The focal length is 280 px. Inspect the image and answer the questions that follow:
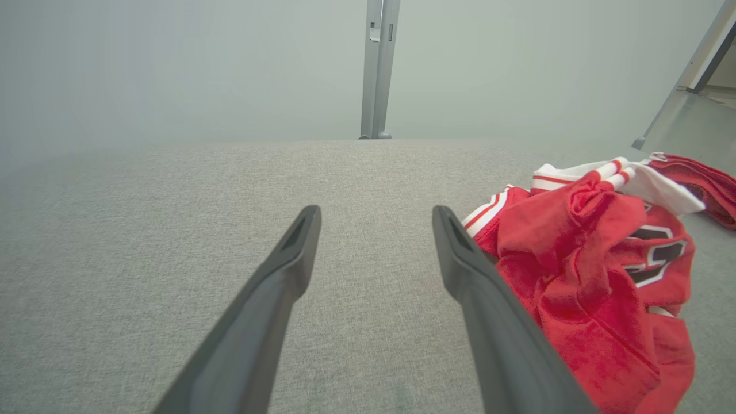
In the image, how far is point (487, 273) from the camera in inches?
2.93

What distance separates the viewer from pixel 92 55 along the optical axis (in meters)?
0.543

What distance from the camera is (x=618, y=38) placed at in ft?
2.395

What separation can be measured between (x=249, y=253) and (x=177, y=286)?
2.19 inches

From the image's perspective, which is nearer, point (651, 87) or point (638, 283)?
point (638, 283)

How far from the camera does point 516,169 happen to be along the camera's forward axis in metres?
0.386

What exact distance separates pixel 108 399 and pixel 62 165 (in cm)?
34.5

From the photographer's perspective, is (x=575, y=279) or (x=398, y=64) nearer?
(x=575, y=279)

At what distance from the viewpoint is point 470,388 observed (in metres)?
0.170

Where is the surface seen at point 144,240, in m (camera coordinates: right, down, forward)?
(-0.194, 0.037, 0.239)

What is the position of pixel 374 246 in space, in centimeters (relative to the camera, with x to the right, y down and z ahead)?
(0.7, 4.3, 24.9)

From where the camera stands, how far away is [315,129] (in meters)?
0.730

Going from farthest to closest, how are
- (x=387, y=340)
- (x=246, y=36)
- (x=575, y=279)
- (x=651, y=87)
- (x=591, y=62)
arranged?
(x=651, y=87), (x=591, y=62), (x=246, y=36), (x=387, y=340), (x=575, y=279)

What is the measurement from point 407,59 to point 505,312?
0.717 metres

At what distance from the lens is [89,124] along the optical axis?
62.1 centimetres

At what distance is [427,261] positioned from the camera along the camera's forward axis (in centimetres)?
23.9

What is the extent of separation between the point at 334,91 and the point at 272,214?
1.616 ft
